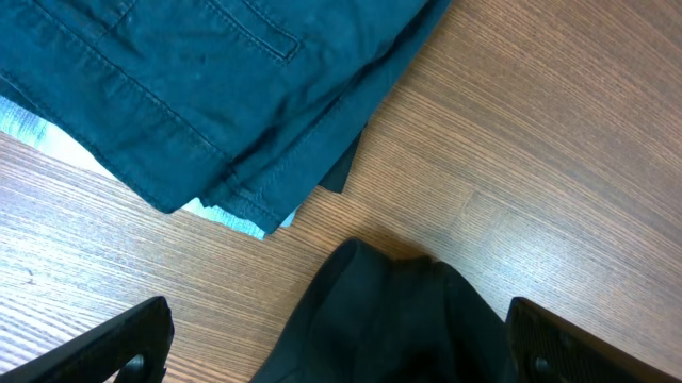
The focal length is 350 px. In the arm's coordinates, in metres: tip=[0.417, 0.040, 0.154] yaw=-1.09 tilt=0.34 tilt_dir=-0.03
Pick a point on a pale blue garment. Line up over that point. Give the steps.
Pale blue garment: pixel (36, 132)
Where the gripper would land: (302, 201)
Gap right in the image ≈ -0.158 m
Gap up in the image ≈ 0.050 m
Image right, in the arm's axes = (cos(yaw), sin(yaw)) = (cos(-1.09), sin(-1.09)) = (0.462, -0.887)
Image up, in the arm's axes = (-sin(yaw), cos(yaw)) = (0.887, 0.462)
Move = gap right · image right + gap up · image up = -0.158 · (0.462, -0.887) + 0.050 · (0.887, 0.462) = (-0.029, 0.163) m
Goal = tip + move = (0.417, 0.040) + (-0.029, 0.163) = (0.388, 0.203) m
Distance to move = √((-0.029)² + 0.163²) = 0.166 m
Lined up before the move (within 0.02 m)? 0.166 ≥ 0.02, so no
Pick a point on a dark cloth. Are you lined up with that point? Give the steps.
Dark cloth: pixel (216, 95)
Where the gripper would land: (302, 201)
Gap right in the image ≈ -0.044 m
Gap up in the image ≈ 0.067 m
Image right, in the arm's axes = (cos(yaw), sin(yaw)) = (cos(-1.09), sin(-1.09)) = (0.462, -0.887)
Image up, in the arm's axes = (-sin(yaw), cos(yaw)) = (0.887, 0.462)
Move = gap right · image right + gap up · image up = -0.044 · (0.462, -0.887) + 0.067 · (0.887, 0.462) = (0.039, 0.070) m
Goal = tip + move = (0.417, 0.040) + (0.039, 0.070) = (0.456, 0.110) m
Distance to move = √(0.039² + 0.070²) = 0.080 m
Lined up (within 0.02 m)? 0.080 ≥ 0.02, so no
